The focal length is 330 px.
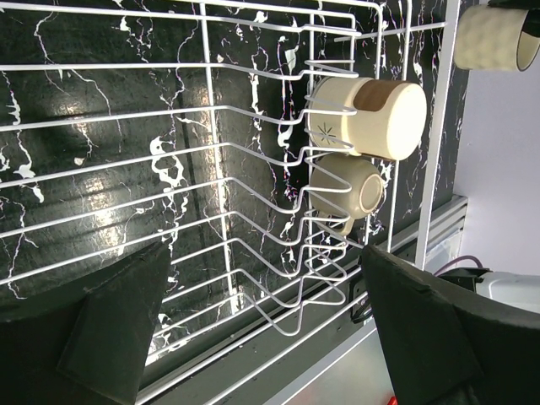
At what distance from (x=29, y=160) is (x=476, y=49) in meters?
0.534

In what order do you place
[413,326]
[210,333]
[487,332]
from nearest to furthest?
1. [487,332]
2. [413,326]
3. [210,333]

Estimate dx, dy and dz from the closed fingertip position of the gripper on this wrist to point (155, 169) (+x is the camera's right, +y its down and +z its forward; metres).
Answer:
(-0.090, -0.048, 0.112)

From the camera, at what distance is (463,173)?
70.1 centimetres

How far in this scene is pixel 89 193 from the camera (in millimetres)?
235

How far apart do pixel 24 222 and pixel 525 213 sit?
2.599 ft

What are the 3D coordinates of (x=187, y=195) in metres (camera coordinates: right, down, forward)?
(-0.072, -0.009, 0.285)

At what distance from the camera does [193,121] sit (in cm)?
27.1

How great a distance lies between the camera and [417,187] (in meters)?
0.555

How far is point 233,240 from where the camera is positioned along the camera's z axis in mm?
328

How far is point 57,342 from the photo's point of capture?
6.9cm

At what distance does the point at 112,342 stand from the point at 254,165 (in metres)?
0.244

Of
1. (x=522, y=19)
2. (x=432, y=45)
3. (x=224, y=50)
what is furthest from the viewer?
(x=432, y=45)

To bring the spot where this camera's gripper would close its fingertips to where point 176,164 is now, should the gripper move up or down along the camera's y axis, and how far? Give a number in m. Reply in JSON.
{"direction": "up", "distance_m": 0.054}

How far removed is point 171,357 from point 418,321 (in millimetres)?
290

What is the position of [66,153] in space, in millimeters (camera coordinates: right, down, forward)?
(-138, -35, 219)

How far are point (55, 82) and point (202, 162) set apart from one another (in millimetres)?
119

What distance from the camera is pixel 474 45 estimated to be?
44.8 cm

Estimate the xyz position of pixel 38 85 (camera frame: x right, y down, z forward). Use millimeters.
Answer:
(-144, -74, 201)

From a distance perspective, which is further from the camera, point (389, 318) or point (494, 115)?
point (494, 115)

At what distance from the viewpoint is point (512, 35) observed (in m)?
0.410

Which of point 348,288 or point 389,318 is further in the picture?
point 348,288

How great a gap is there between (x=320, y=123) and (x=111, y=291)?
0.827 ft

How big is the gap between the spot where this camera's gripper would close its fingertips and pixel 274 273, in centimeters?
24.0

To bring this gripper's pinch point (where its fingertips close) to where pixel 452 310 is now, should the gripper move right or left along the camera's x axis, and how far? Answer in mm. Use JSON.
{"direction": "right", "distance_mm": 45}

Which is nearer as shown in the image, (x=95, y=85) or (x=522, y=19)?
(x=95, y=85)

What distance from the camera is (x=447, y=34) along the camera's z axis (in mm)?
277
